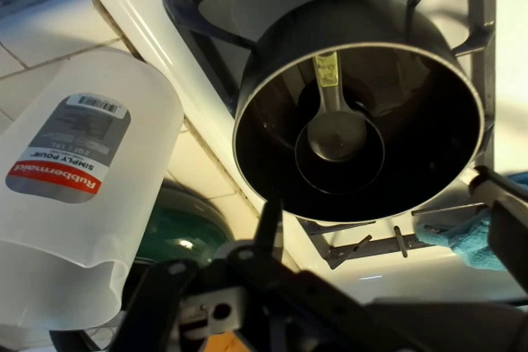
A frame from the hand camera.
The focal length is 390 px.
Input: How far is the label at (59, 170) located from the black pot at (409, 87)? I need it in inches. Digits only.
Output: 11.7
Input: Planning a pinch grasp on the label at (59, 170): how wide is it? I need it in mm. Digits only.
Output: 51
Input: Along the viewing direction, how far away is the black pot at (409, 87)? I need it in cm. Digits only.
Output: 38.0
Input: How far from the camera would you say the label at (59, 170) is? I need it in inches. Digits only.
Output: 9.6
